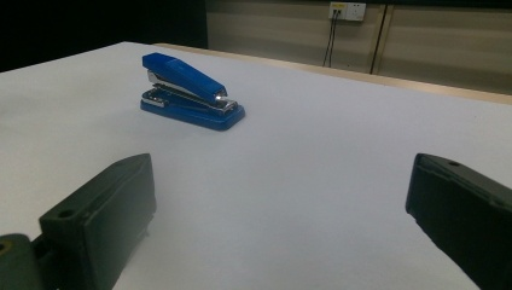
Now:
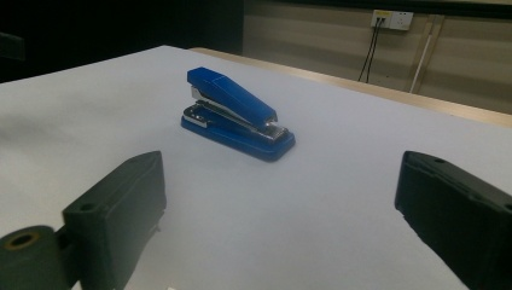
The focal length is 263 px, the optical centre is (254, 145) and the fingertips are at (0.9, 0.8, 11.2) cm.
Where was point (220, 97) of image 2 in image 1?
[174, 77]
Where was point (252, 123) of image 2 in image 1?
[205, 99]
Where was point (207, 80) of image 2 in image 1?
[160, 63]
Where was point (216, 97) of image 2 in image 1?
[170, 78]
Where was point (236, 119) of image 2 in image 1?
[190, 96]
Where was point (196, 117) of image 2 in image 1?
[153, 99]
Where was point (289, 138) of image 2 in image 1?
[239, 109]
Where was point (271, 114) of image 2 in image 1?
[220, 88]
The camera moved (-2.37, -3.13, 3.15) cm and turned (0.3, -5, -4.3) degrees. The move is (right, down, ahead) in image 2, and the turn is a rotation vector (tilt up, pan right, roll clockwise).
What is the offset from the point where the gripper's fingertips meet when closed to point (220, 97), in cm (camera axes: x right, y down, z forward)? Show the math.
Match in image 1: (174, 77)
Lens distortion: small
Corrected for the turn = (174, 77) rotated by (-0.3, 5, 4.3) degrees = (204, 75)
Shift in y = 75 - 97 = -22 px
Pixels from centre = 75 - 145 = -70 px
Depth = (focal length · move down - pixels from centre · move ahead) / shift = (263 · (-3.13) - (-70) · 3.15) / (-22) = (-823.19 - (-220.5)) / (-22) = -602.69 / (-22) = 27.4 cm
Right of the camera = (x - centre x) · depth / focal length = (220 - 254) · 27.4 / 263 = -3.5 cm
Down from the camera = (y - centre y) · depth / focal length = (97 - 145) · 27.4 / 263 = -5.0 cm
From the fingertips = (right, down, depth) - fingertips = (-3.5, -5.0, 27.4) - (0.9, 0.8, 11.2) = (-4.4, -5.8, 16.2) cm
Would closing now pinch that exact spot? no
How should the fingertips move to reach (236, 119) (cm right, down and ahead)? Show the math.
Match in image 1: (190, 96)
Lens distortion: small
Corrected for the turn = (190, 96) rotated by (-0.3, 5, 4.3) degrees = (218, 94)
Shift in y = 94 - 119 = -25 px
Pixels from centre = 94 - 145 = -51 px
Depth = (focal length · move down - pixels from centre · move ahead) / shift = (263 · (-3.13) - (-51) · 3.15) / (-25) = (-823.19 - (-160.65)) / (-25) = -662.54 / (-25) = 26.5 cm
Right of the camera = (x - centre x) · depth / focal length = (236 - 254) · 26.5 / 263 = -1.8 cm
Down from the camera = (y - centre y) · depth / focal length = (119 - 145) · 26.5 / 263 = -2.6 cm
From the fingertips = (right, down, depth) - fingertips = (-1.8, -2.6, 26.5) - (0.9, 0.8, 11.2) = (-2.7, -3.4, 15.3) cm
Would closing now pinch that exact spot? no
